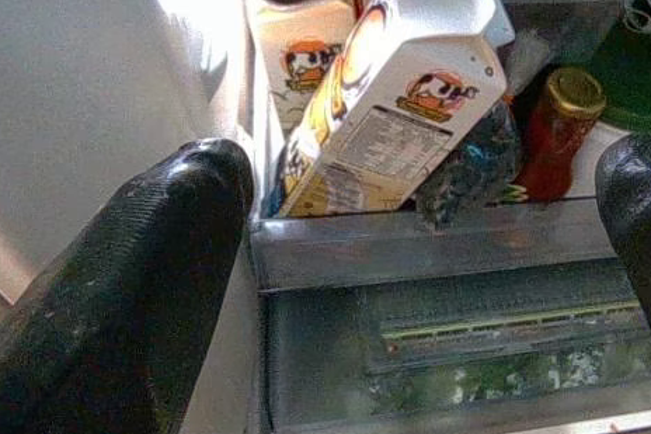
- Real dimensions only: which is smaller, the milk carton at pixel [414, 77] or the red-capped jar?
- The red-capped jar.
- In relation to the red-capped jar, is the milk carton at pixel [414, 77] right or left in the image?
- Left.
